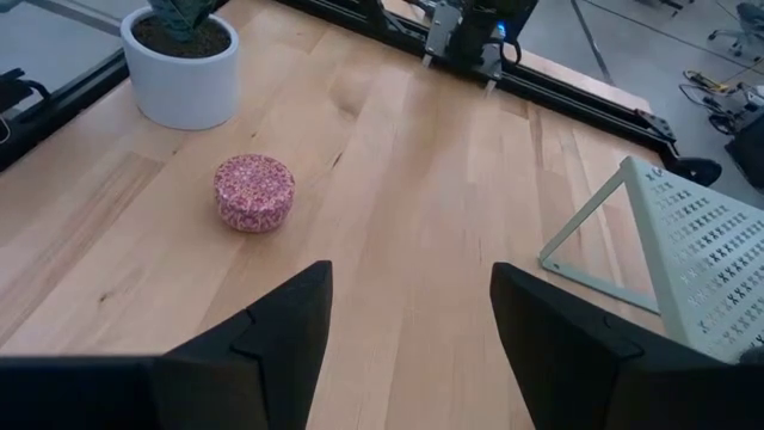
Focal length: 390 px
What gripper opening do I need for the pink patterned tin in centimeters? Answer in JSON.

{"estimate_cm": 5.7}

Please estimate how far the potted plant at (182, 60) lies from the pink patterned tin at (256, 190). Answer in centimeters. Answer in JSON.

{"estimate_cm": 12.9}

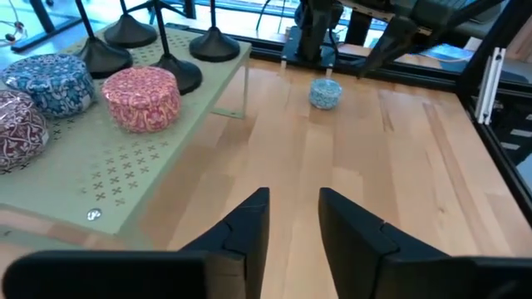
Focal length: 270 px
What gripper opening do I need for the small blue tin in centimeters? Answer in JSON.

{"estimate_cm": 5.6}

